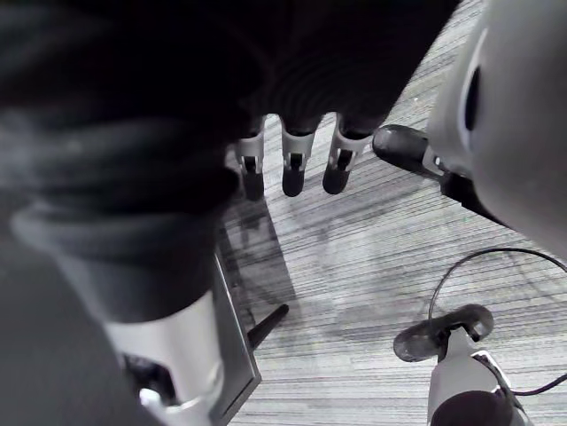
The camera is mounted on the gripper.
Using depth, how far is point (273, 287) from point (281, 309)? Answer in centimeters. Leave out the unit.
5.8
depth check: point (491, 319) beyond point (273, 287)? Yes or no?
No.
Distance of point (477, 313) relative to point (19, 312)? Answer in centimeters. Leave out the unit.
70.2
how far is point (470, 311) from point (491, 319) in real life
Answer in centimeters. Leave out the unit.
3.7
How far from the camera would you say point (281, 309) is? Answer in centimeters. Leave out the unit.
69.3
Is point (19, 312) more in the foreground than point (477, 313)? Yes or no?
Yes.
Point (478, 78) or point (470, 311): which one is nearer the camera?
point (478, 78)
